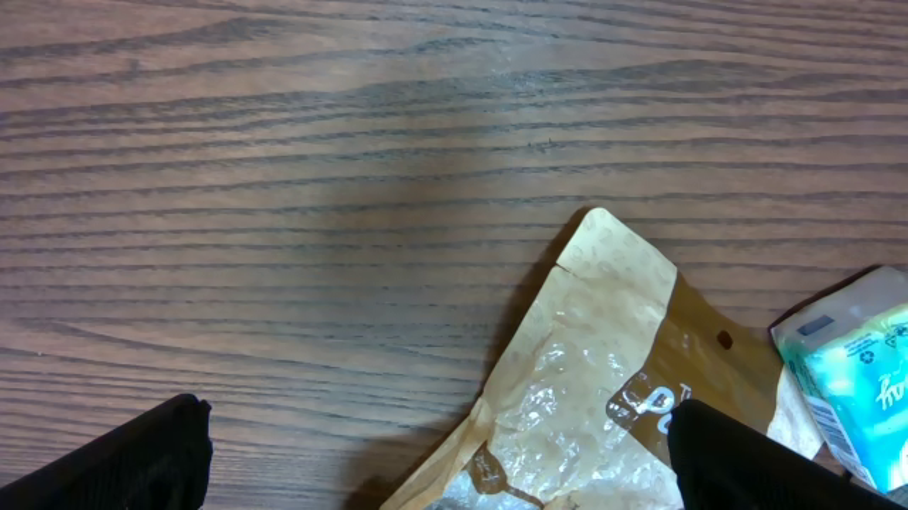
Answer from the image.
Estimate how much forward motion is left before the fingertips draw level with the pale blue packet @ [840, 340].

Approximately 2.6 inches.

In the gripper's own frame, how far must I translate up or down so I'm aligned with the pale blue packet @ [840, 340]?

Move the gripper 1.0 inches down.

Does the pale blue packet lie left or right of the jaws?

Looks like right.

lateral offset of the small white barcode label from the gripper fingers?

About 5.8 inches to the right, I think.

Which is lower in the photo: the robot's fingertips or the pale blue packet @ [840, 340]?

In the photo, the robot's fingertips appear lower than the pale blue packet @ [840, 340].

